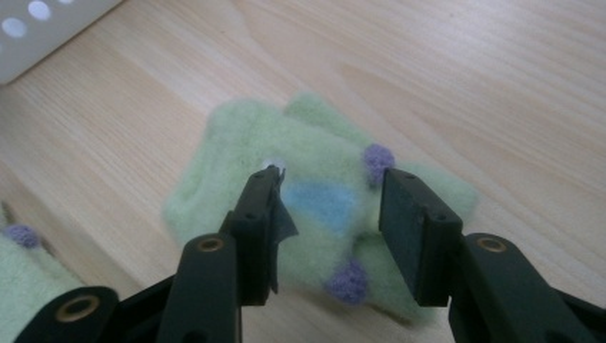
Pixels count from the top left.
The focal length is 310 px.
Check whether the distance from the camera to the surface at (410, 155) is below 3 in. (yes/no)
no
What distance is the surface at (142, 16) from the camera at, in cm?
18.4 cm
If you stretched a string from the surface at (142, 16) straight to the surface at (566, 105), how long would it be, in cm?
23.3 cm
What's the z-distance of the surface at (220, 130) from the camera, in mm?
130 mm
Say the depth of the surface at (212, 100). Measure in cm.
15.9 cm
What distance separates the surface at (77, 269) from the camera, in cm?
13.3 cm
